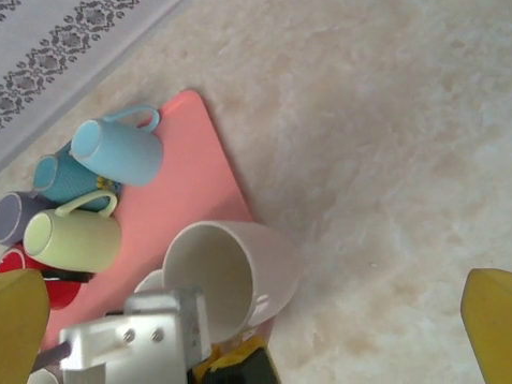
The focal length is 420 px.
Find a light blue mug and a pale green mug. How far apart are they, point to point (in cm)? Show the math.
Light blue mug: at (121, 152), depth: about 54.9 cm
Pale green mug: at (64, 238), depth: about 52.7 cm
Difference in the image plane: about 12.5 cm
Depth difference = 54.9 - 52.7 = 2.2 cm
Distance = sqrt(difference in the image plane^2 + depth difference^2) = sqrt(12.5^2 + 2.2^2) = 12.7 cm
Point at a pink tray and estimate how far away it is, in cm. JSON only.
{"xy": [193, 190], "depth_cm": 56.2}
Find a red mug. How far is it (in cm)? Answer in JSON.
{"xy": [62, 292], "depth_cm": 58.3}
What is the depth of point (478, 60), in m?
0.437
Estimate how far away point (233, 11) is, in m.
0.641
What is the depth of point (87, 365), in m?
0.211
